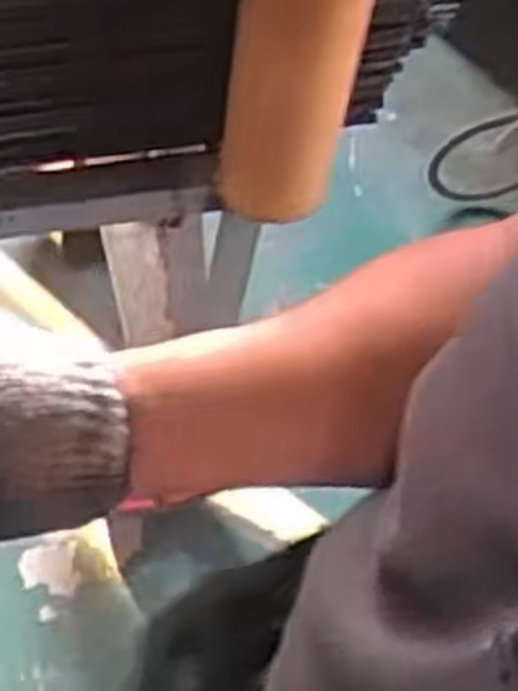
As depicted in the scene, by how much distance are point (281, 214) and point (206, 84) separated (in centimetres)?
12.2

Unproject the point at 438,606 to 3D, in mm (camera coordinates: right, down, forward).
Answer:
(49, 71, 335)

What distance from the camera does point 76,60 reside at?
84.9cm

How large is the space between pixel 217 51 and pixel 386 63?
158mm

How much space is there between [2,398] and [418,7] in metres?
0.605

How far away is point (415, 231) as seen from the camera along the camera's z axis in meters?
2.095

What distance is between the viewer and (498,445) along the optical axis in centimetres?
34.0

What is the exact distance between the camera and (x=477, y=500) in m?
0.336

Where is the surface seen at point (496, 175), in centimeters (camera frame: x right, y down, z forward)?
(42.5, -30.8, 209.2)

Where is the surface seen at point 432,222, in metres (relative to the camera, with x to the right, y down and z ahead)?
(0.311, -0.224, 2.102)

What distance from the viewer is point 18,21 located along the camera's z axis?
79.4cm

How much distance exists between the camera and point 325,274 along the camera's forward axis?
79.57 inches

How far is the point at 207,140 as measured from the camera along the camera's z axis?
98.0cm

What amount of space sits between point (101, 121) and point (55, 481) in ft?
1.644

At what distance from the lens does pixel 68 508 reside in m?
0.504

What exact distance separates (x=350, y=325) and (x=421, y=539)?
0.599ft

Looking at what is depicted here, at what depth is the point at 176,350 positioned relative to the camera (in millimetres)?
515
